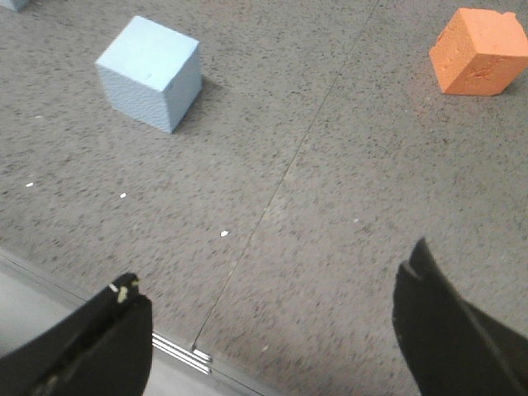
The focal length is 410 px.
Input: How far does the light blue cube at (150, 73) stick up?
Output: 6.2cm.
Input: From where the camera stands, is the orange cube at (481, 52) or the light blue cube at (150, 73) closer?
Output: The light blue cube.
